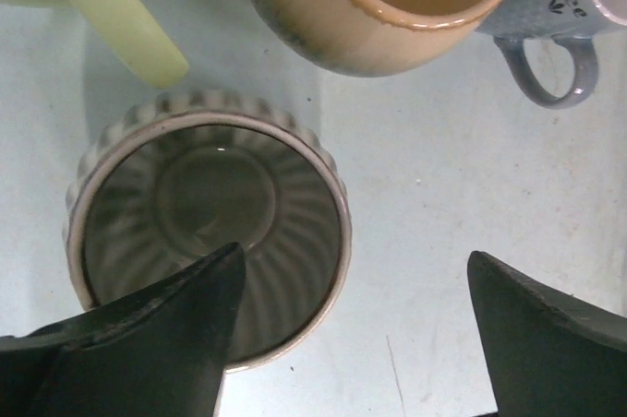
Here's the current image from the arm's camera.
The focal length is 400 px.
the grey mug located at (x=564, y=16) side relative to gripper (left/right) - right
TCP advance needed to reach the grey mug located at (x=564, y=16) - 84 mm
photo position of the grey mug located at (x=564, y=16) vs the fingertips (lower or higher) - higher
